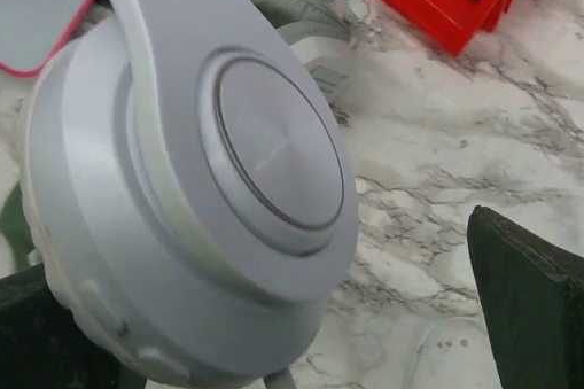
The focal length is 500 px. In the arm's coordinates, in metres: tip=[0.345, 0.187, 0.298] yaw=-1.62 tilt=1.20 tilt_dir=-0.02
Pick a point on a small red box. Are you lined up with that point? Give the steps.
Small red box: pixel (438, 7)
Going straight down, the gripper lands at: (365, 286)
Gap right in the image ≈ 0.073 m
Gap up in the image ≈ 0.231 m
Image right, in the arm's axes = (cos(yaw), sin(yaw)) = (cos(-1.62), sin(-1.62)) = (-0.049, -0.999)
Image up, in the arm's axes = (-sin(yaw), cos(yaw)) = (0.999, -0.049)
Move = gap right * image right + gap up * image up = 0.073 * (-0.049, -0.999) + 0.231 * (0.999, -0.049) = (0.227, -0.084) m
Goal = tip + move = (0.345, 0.187) + (0.227, -0.084) = (0.572, 0.103) m
Distance to move = sqrt(0.227^2 + (-0.084)^2) = 0.242 m
Lined up (within 0.02 m)? 0.242 >= 0.02, so no
